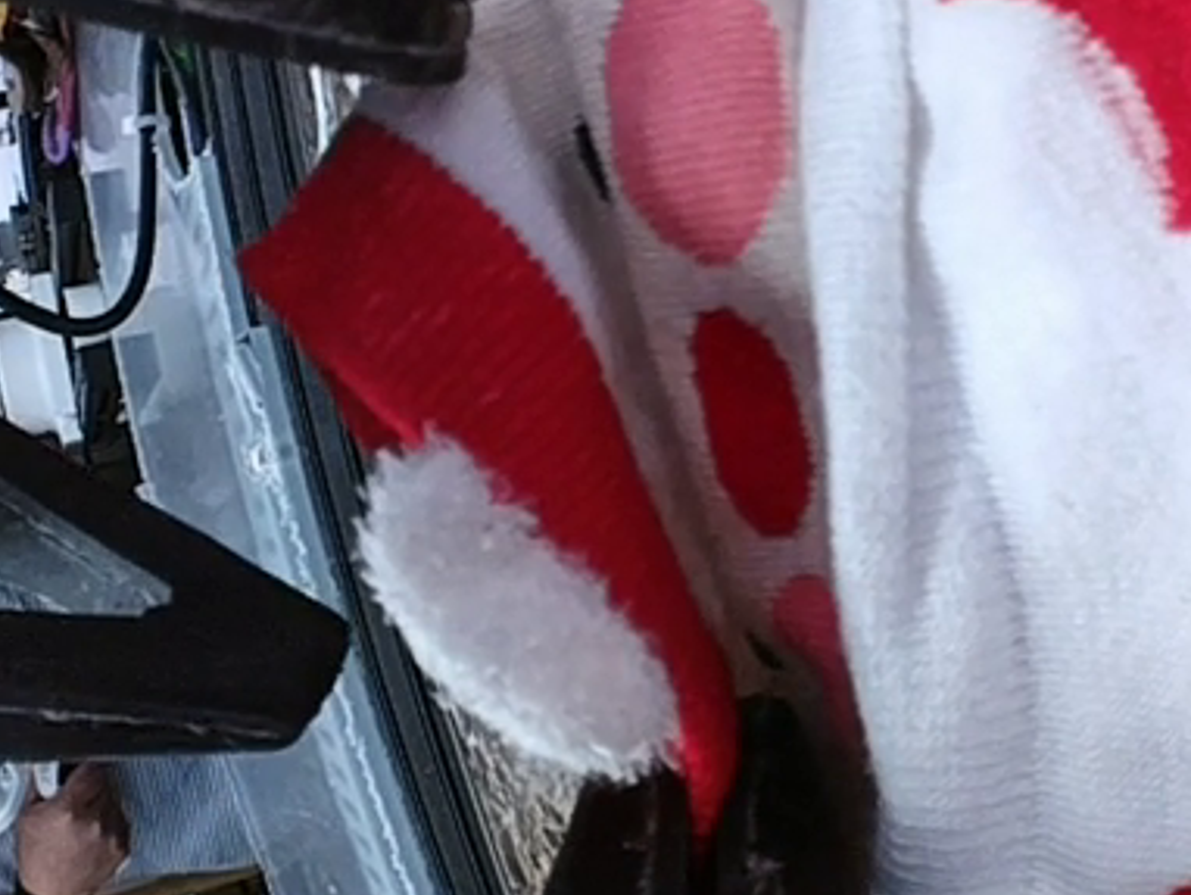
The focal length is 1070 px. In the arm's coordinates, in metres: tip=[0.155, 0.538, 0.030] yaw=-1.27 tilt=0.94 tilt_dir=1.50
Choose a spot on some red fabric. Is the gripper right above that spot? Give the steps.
Red fabric: pixel (434, 325)
Going straight down, the gripper lands at: (792, 723)
Gap right in the picture ≈ -0.011 m
Gap up in the picture ≈ 0.036 m
Picture right, in the arm's axes = (cos(yaw), sin(yaw)) = (cos(-1.27), sin(-1.27)) = (0.296, -0.955)
Picture up, in the arm's axes = (-sin(yaw), cos(yaw)) = (0.955, 0.296)
Move = gap right * picture right + gap up * picture up = -0.011 * (0.296, -0.955) + 0.036 * (0.955, 0.296) = (0.031, 0.021) m
Target = tip + move = (0.155, 0.538) + (0.031, 0.021) = (0.186, 0.559) m
Length of the move = sqrt(0.031^2 + 0.021^2) = 0.037 m
Lined up (within 0.02 m)? 0.037 >= 0.02, so no
